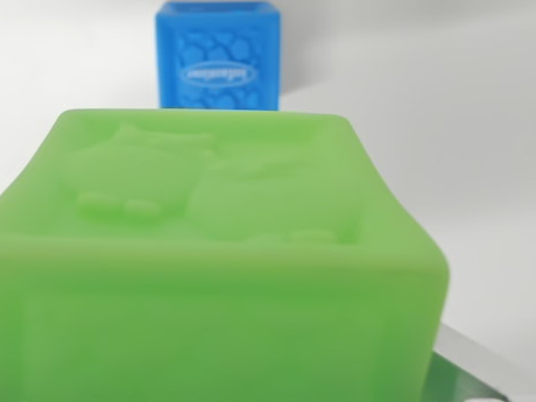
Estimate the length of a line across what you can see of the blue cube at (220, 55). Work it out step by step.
Real span ≈ 5.3 cm
Endpoints: (157, 55), (279, 55)
Apparent span = 279 - 157 = 122 px
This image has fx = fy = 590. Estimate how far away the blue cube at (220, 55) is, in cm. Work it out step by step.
Depth = focal length * real span / apparent span = 590 * 5.3 / 122 = 25.6 cm
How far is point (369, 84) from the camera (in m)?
0.312
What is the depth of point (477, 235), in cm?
33.6
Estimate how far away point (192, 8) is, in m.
0.273
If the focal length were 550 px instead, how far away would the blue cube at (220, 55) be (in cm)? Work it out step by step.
Depth = focal length * real span / apparent span = 550 * 5.3 / 122 = 23.9 cm
